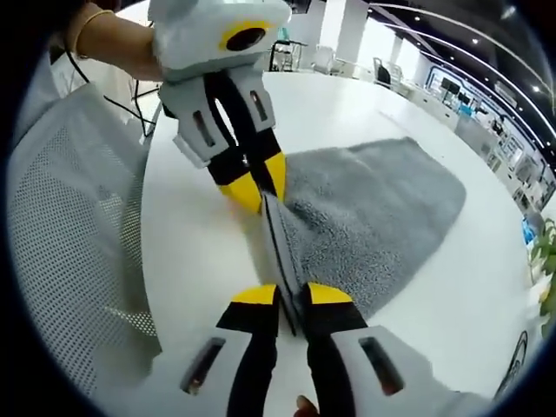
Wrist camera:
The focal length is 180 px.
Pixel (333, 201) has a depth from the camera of 174mm.
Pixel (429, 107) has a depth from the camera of 1723mm.
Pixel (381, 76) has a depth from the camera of 1811mm.
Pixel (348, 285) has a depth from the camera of 125mm.
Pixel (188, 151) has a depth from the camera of 111mm.
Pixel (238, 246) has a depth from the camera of 148mm.
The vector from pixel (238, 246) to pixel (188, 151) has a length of 85mm.
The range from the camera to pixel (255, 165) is 154mm.
